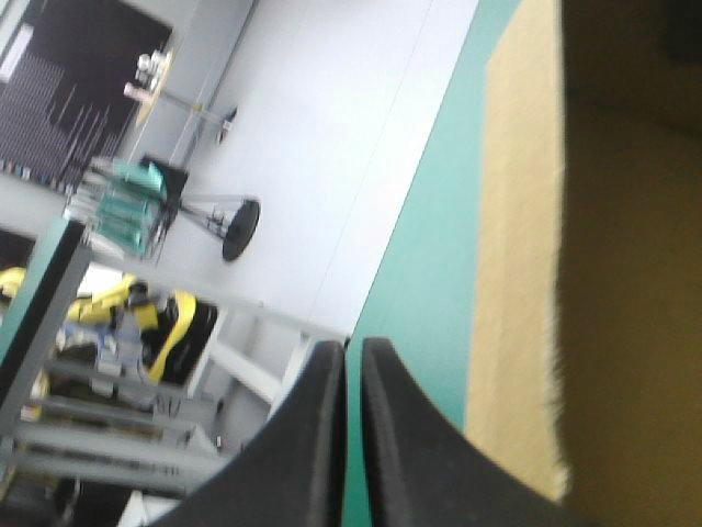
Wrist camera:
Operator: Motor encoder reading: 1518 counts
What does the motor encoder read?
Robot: The motor encoder reads 1518 counts.
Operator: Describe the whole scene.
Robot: The view is tilted and a bit blurry, with a large tan object with a pale edge filling the right side beside a teal-green surface. A dark, pointed shape rises from the bottom centre, and a pale floor stretches away behind. On the left are metal frames, something yellow and black, and other equipment.
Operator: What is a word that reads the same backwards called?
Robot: A palindrome
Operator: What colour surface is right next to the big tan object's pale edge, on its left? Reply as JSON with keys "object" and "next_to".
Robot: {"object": "teal-green surface", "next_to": "pale edge of the tan object"}
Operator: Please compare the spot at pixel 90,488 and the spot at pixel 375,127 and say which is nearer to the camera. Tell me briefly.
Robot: The spot at pixel 90,488 sits closer.
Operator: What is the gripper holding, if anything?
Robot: Nothing that can be seen
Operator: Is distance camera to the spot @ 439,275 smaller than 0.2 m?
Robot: No.
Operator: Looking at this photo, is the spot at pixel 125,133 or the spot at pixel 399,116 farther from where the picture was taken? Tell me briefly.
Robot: Farther: the spot at pixel 125,133
